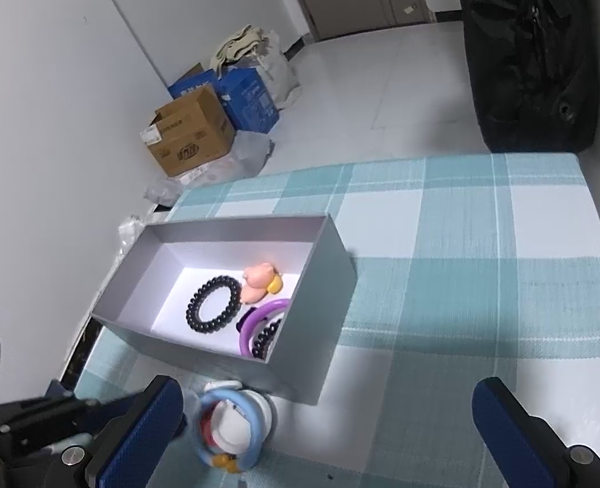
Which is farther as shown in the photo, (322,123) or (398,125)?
(322,123)

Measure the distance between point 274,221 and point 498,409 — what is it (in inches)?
6.86

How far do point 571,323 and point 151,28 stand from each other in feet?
5.12

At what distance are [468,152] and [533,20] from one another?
0.70 metres

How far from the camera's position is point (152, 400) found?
8.6 cm

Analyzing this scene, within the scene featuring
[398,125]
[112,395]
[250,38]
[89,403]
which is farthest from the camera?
[250,38]

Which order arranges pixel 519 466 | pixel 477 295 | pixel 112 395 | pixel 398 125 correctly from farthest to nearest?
pixel 398 125, pixel 112 395, pixel 477 295, pixel 519 466

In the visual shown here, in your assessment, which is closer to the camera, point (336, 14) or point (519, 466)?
point (519, 466)

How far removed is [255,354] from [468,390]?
0.13 metres

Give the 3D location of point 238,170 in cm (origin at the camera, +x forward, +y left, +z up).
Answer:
(114.5, 20.6, 24.5)

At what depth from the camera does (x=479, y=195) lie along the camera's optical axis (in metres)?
0.25

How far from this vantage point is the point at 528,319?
0.17 m

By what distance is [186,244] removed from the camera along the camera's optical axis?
0.964 feet

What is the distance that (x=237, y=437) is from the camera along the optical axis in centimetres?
18.2

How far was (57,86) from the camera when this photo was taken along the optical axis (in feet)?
2.77

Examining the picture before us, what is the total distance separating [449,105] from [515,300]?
1.14 metres

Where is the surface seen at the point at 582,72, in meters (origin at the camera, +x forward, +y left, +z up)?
(0.262, -0.305, 0.204)

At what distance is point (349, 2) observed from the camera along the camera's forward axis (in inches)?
77.34

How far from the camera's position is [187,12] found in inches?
51.45

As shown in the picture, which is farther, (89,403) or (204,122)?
(204,122)

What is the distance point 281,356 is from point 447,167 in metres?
0.22

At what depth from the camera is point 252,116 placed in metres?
1.33

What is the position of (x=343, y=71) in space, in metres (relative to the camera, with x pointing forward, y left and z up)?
(1.652, -0.208, 0.895)
